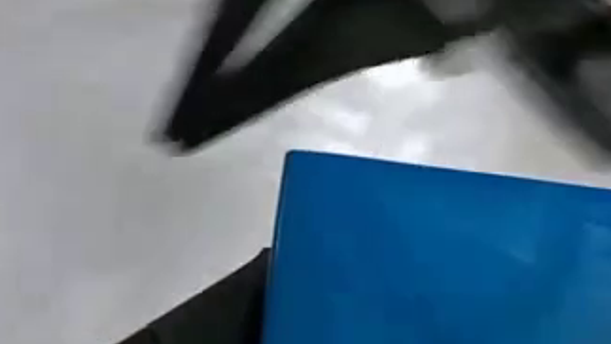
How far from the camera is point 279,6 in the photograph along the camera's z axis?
143 millimetres

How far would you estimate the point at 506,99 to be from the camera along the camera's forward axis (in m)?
0.282

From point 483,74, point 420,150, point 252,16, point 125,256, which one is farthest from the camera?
point 483,74

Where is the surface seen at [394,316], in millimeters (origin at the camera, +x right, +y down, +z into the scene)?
(12, 20, 81)

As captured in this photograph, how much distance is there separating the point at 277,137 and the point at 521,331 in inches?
6.31

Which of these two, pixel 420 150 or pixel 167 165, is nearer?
pixel 167 165

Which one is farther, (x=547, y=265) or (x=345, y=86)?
(x=345, y=86)

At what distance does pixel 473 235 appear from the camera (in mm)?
88

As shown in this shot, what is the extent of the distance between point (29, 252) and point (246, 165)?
0.071 meters

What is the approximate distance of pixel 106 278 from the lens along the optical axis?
192 millimetres

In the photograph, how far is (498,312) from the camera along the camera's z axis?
0.268 ft

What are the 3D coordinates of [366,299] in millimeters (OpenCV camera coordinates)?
(8, 17, 83)

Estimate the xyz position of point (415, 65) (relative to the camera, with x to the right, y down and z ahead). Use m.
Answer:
(0.050, -0.048, 0.270)

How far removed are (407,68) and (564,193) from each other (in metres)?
0.183

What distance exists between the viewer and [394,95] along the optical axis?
25.9cm

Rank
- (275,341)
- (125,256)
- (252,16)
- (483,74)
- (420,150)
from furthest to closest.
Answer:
(483,74), (420,150), (125,256), (252,16), (275,341)

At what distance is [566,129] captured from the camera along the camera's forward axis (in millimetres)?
288

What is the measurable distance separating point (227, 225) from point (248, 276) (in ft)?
0.393

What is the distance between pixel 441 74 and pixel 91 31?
0.467ft

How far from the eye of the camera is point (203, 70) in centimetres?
15.3

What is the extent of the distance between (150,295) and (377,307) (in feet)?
0.416

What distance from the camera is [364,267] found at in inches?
3.35

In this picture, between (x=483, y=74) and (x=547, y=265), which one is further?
(x=483, y=74)
